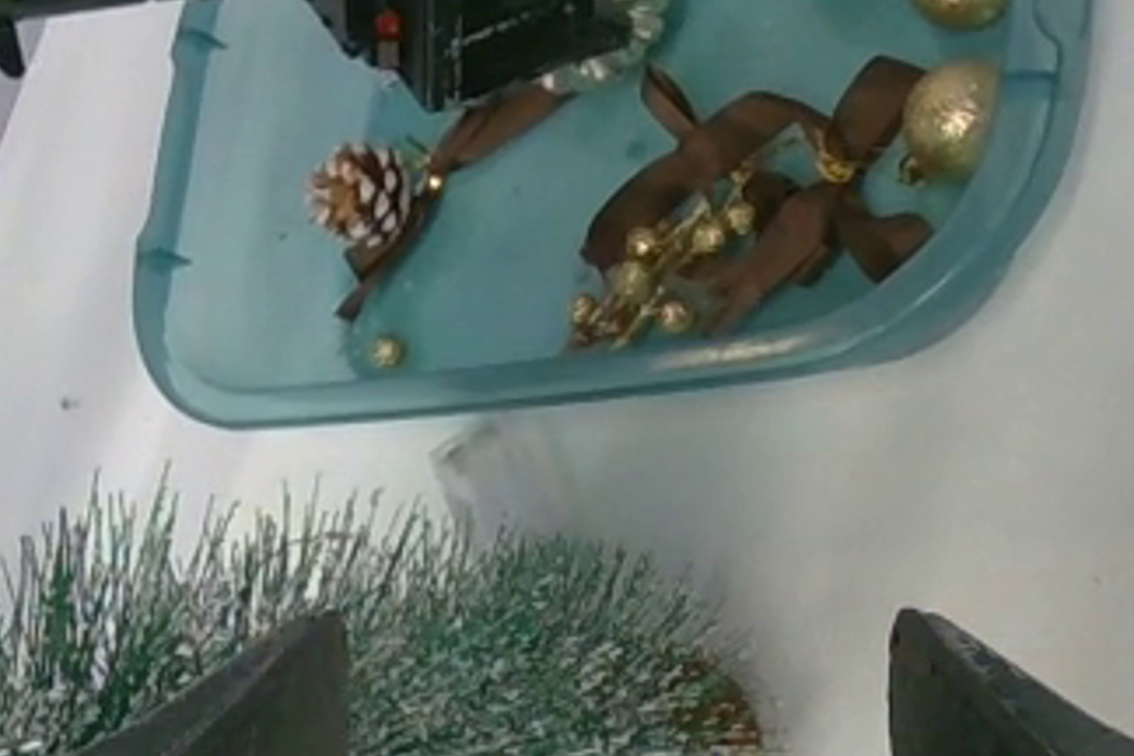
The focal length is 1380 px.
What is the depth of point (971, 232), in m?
0.36
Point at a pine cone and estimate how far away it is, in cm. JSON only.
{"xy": [355, 197], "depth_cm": 56.3}
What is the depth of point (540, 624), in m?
0.32
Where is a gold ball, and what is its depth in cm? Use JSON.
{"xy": [953, 103], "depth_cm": 42.8}
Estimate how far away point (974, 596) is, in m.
0.42
